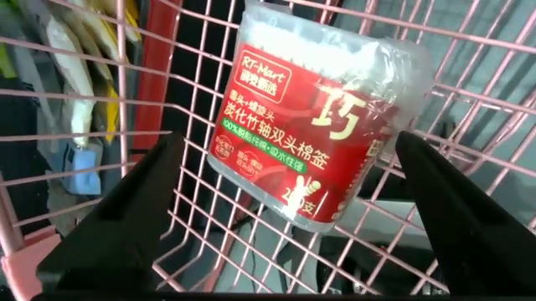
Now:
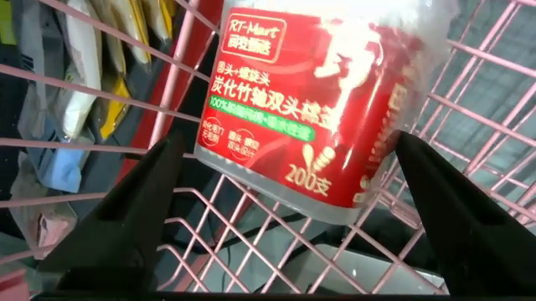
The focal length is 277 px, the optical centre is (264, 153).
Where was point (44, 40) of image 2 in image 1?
[37, 66]
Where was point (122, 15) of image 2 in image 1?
[95, 30]
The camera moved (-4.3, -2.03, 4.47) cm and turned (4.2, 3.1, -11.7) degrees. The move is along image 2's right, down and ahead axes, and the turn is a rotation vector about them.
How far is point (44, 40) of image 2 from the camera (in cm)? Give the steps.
In image 1: (37, 66)
Lens distortion: small
With the camera's turn undone = (37, 66) rotated by (-4.2, -3.1, 11.7) degrees = (39, 38)
Parallax in x = 39 - 44 = -5 px, too small to triangulate
Depth: about 35.4 cm
